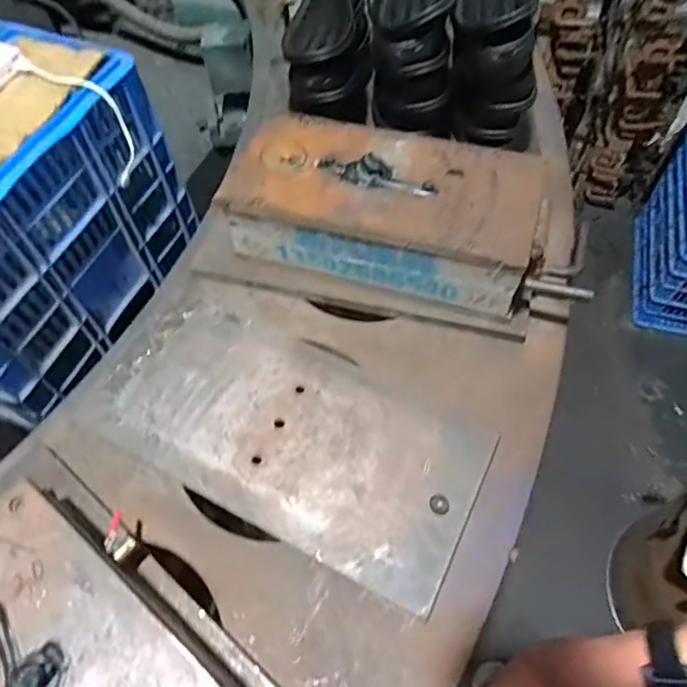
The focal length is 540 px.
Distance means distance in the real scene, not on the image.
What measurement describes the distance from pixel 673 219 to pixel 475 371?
0.856m

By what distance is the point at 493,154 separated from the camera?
2.236 feet

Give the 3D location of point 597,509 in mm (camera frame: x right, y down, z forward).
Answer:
(587, 384, 1246)

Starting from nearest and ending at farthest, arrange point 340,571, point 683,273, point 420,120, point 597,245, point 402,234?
point 340,571, point 402,234, point 420,120, point 683,273, point 597,245

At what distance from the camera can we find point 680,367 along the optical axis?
1.279 meters

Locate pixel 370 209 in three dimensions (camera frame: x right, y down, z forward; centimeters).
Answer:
(3.2, -15.9, 63.5)

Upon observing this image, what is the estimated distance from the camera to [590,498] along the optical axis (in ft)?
4.145

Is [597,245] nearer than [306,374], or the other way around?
[306,374]

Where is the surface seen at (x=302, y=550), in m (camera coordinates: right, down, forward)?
(-0.042, 0.214, 0.557)

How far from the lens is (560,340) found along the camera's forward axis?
2.283 ft

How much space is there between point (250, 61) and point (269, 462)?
851 mm

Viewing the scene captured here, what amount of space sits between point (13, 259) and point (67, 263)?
8.9cm

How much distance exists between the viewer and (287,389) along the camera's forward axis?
0.646 metres

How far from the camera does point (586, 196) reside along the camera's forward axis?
1524 mm

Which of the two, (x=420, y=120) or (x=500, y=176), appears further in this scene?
(x=420, y=120)

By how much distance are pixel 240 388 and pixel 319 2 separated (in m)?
0.601

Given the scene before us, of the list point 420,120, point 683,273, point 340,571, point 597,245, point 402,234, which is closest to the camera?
point 340,571

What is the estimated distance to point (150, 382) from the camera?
0.651m

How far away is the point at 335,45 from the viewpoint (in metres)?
0.734

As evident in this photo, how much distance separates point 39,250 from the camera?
2.247 ft

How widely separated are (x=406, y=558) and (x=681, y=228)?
3.432 feet

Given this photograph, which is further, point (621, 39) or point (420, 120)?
point (621, 39)

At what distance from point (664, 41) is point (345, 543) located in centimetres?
128.2
